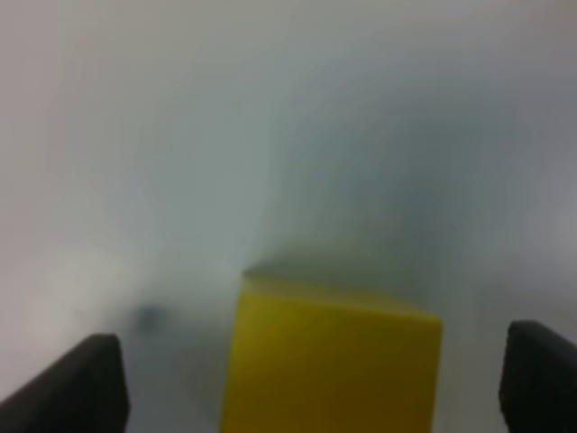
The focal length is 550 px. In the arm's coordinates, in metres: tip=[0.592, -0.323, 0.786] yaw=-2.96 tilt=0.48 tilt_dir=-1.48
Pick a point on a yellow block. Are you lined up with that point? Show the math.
Yellow block: pixel (327, 360)
Going straight down, the gripper lands at: (301, 353)
Offset right in the image ≈ 0.003 m
Offset up in the image ≈ 0.001 m
Image right, in the arm's axes = (cos(yaw), sin(yaw)) = (cos(-2.96), sin(-2.96)) = (-0.984, -0.181)
Image up, in the arm's axes = (-sin(yaw), cos(yaw)) = (0.181, -0.984)
Move = offset right × image right + offset up × image up = 0.003 × (-0.984, -0.181) + 0.001 × (0.181, -0.984) = (-0.003, -0.002) m
Target = tip + move = (0.592, -0.323) + (-0.003, -0.002) = (0.589, -0.325) m
Length of the move = √((-0.003)² + (-0.002)²) = 0.004 m
Lined up (within 0.02 m)? 0.004 < 0.02, so yes
